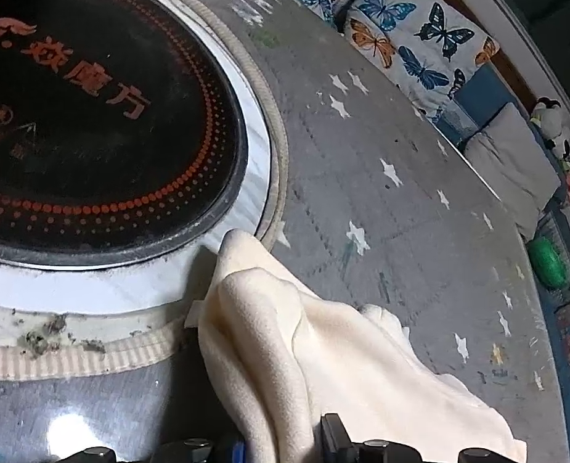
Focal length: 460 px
between the surface at column 359, row 413 and the surface at column 542, row 443 which is further from camera I think the surface at column 542, row 443.
between the surface at column 554, row 98 and the surface at column 9, row 223 which is further from camera I think the surface at column 554, row 98.
between the surface at column 256, row 398 and the surface at column 527, row 269 which is further from camera I think the surface at column 527, row 269.
Where along the depth axis is the surface at column 415, row 17, counting from the camera (centimetres)? No need to be exact. The depth is 162 cm.
